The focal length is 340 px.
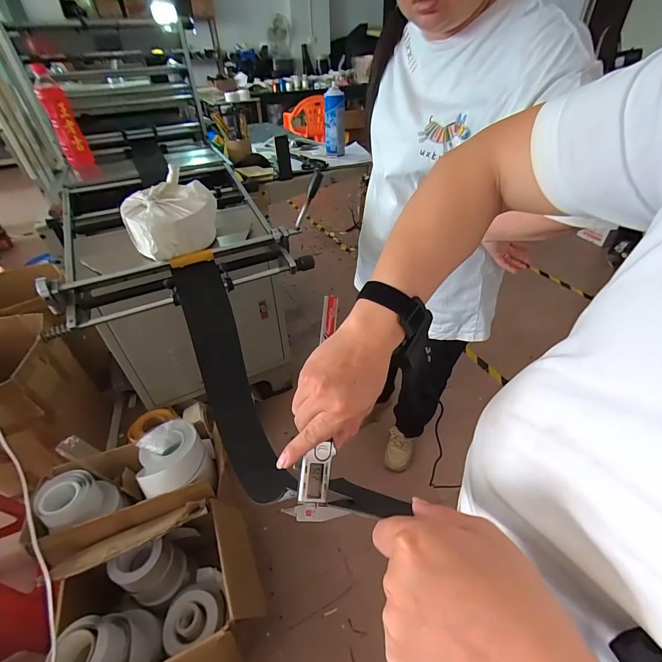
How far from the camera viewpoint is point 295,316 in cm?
197.9

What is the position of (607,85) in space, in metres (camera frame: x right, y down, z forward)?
(0.203, -0.180, 0.252)

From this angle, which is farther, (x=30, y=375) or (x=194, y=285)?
(x=30, y=375)

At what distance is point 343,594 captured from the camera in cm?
100.5

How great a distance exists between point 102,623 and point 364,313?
36.64 inches

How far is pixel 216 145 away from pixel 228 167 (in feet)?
0.912

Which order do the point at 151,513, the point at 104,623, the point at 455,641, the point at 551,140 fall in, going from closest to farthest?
the point at 455,641, the point at 551,140, the point at 104,623, the point at 151,513

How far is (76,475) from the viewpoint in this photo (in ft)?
3.030

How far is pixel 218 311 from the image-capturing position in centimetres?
63.1

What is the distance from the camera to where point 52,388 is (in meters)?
1.172

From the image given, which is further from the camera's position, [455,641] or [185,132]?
[185,132]

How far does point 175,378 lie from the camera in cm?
123.7

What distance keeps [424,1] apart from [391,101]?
6.86 inches

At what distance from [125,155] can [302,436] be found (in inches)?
43.71

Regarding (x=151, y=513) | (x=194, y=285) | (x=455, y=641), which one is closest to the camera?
(x=455, y=641)

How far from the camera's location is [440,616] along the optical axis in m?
0.175

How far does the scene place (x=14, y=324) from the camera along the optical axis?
1.252 m

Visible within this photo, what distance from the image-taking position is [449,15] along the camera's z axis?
522 mm

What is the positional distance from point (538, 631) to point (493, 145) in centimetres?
35.3

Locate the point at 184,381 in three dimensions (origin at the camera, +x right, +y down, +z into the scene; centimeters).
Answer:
(-53.7, 18.6, 125.8)

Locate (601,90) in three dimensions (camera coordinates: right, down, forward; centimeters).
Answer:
(20.1, -17.9, 25.5)

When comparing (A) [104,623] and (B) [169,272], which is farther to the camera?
(A) [104,623]
